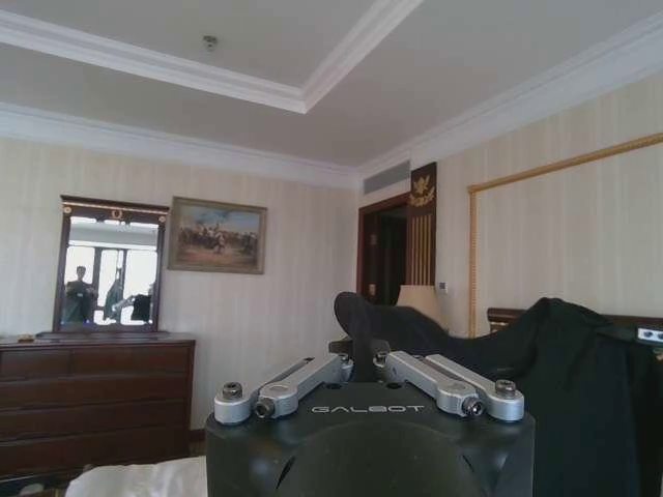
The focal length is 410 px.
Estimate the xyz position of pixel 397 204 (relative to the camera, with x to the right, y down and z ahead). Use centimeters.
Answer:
(52.9, -40.8, 336.8)

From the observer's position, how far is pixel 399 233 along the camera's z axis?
12.025ft

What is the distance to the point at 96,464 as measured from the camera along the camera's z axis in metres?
2.471

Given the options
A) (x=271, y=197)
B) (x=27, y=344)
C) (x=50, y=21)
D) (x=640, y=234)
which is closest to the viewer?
(x=640, y=234)

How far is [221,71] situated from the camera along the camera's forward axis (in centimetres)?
245.9

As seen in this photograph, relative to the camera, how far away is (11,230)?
2.708 m

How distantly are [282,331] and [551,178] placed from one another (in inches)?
93.57

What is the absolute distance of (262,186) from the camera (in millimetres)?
3539

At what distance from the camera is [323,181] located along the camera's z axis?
150.09 inches

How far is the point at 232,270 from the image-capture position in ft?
11.078

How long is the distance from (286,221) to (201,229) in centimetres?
73.6

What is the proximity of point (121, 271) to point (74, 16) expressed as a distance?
65.27 inches

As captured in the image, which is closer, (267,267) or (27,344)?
(27,344)

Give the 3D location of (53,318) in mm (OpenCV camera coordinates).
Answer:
(-1902, 438, 2752)

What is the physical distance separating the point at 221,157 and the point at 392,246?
66.04 inches

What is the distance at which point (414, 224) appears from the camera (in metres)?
3.106

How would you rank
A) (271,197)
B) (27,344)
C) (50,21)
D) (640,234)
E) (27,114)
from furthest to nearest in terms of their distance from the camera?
(271,197)
(27,114)
(27,344)
(50,21)
(640,234)

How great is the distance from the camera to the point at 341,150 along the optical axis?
11.351ft

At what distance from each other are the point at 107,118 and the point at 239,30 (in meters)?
1.435

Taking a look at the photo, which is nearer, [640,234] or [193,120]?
[640,234]

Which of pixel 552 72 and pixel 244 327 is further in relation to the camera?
pixel 244 327

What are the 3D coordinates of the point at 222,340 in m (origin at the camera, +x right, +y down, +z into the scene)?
(-0.898, 0.699, 3.306)

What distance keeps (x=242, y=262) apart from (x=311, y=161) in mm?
1126
